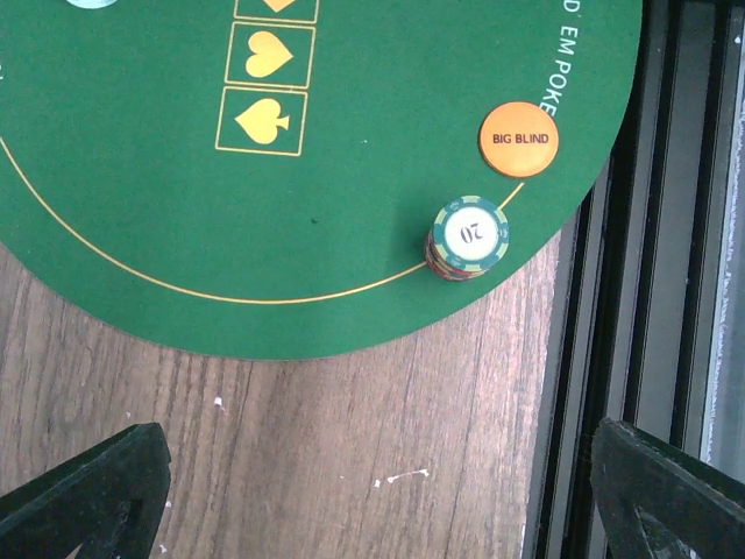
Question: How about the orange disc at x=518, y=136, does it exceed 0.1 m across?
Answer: No

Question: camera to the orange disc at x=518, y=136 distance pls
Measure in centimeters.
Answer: 28.5 cm

